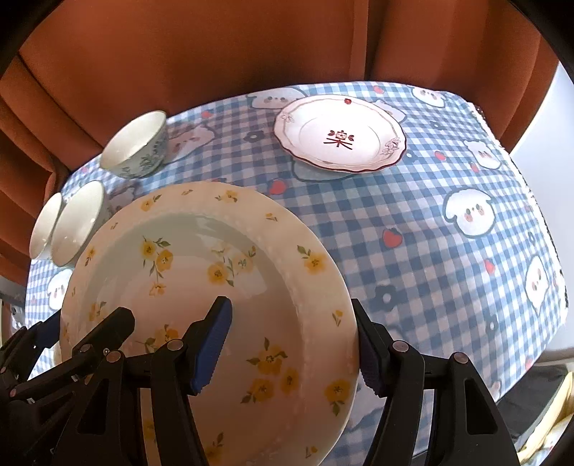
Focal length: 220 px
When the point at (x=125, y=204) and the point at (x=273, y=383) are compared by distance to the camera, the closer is the point at (x=273, y=383).
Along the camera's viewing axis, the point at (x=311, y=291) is 3.9 in out.
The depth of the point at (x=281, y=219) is 4.5 in.
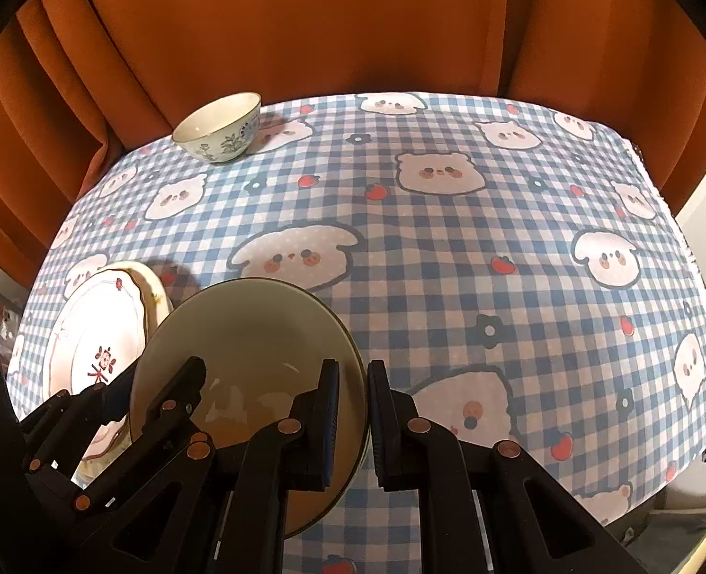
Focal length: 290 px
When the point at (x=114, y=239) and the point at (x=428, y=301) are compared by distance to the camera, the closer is the point at (x=428, y=301).
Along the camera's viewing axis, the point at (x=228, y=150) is 11.8 in out.
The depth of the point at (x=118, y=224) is 12.5 in.
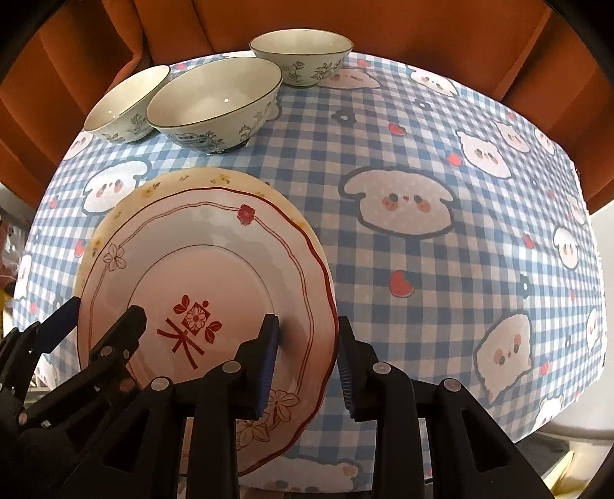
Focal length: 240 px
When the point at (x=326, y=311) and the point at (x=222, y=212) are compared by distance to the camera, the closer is the point at (x=326, y=311).
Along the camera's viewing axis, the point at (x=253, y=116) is 6.0 in out.
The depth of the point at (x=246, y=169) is 8.0 in.
